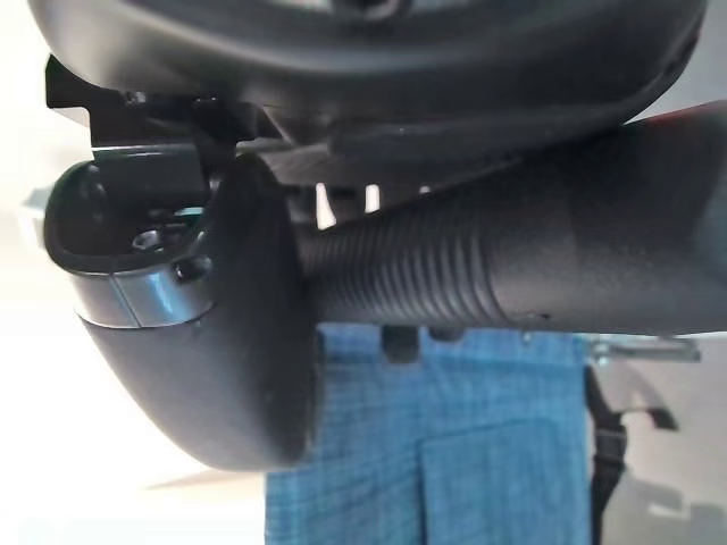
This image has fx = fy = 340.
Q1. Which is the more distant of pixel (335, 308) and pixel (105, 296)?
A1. pixel (335, 308)

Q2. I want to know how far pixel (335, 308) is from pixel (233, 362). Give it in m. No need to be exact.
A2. approximately 0.03 metres

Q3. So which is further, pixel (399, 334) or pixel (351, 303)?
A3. pixel (399, 334)

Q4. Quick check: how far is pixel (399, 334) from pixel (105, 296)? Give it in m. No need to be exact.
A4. approximately 0.10 metres

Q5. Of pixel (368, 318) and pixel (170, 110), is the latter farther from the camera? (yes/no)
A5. no

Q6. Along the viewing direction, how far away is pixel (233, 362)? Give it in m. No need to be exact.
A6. approximately 0.08 metres

